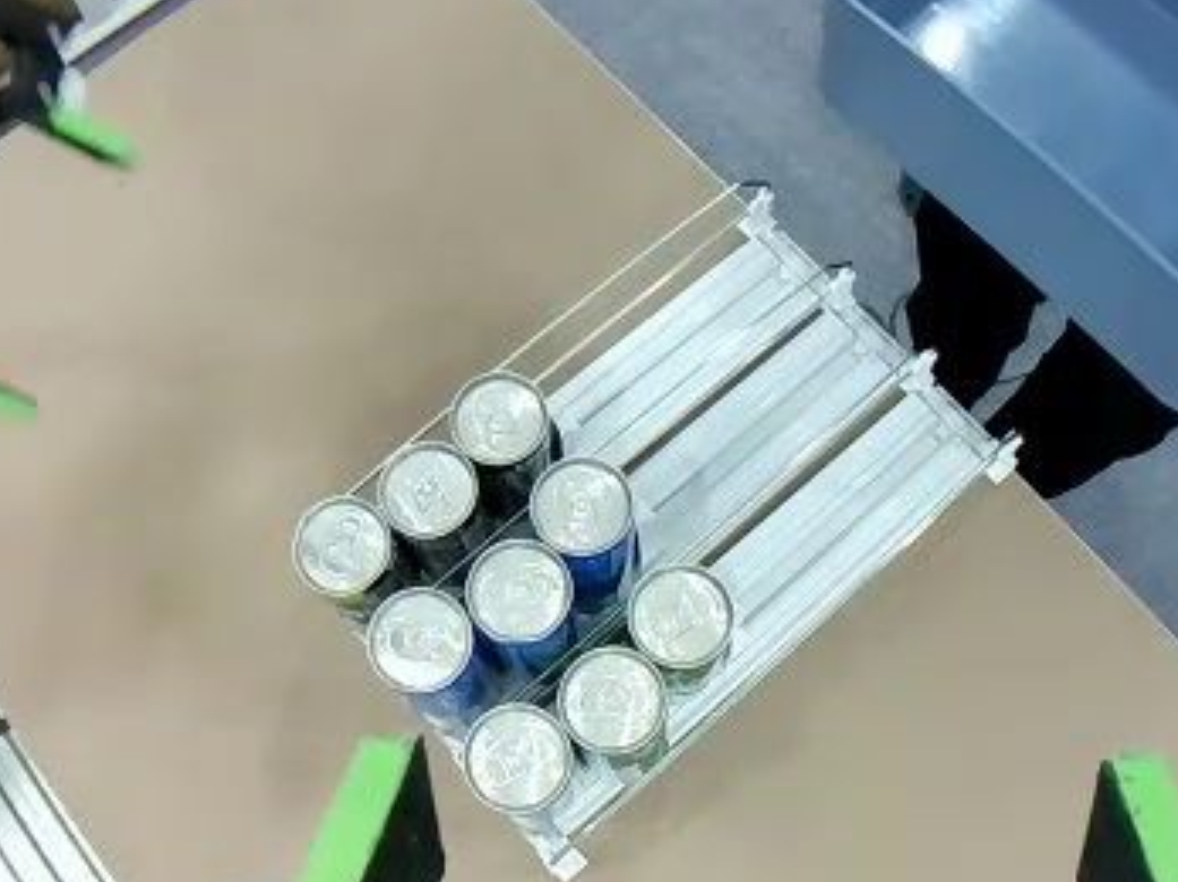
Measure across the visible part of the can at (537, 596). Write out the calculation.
Physical span ≈ 5.4 cm
Opposite edges: (478, 639), (569, 573)
Span in pixels = √((569 − 478)² + (639 − 573)²) = 112 px
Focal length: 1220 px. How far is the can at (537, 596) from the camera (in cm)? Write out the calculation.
Depth = focal length × physical span ÷ span in pixels = 1220 × 5.4 ÷ 112 = 58.8 cm
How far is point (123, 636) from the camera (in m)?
0.691
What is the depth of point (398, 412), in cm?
75.4
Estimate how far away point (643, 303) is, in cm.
79.0
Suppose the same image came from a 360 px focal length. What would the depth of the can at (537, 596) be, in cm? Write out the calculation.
Depth = focal length × physical span ÷ span in pixels = 360 × 5.4 ÷ 112 = 17.4 cm
